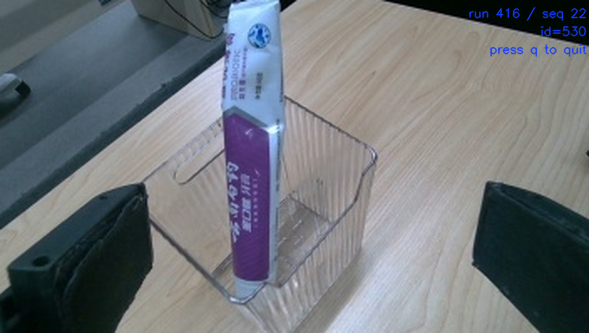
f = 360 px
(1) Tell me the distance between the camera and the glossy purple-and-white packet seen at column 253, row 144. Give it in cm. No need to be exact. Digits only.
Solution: 22
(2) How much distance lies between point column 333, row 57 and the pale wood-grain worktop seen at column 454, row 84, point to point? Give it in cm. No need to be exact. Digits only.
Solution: 14
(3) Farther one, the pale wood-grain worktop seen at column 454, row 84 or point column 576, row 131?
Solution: pale wood-grain worktop seen at column 454, row 84
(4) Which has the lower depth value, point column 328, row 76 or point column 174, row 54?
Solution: point column 328, row 76
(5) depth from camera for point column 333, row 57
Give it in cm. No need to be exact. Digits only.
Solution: 43
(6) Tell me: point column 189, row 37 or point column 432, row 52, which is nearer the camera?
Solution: point column 432, row 52
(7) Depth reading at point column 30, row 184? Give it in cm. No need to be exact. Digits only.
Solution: 120
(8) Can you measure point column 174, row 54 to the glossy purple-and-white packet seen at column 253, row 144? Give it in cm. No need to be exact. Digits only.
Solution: 155
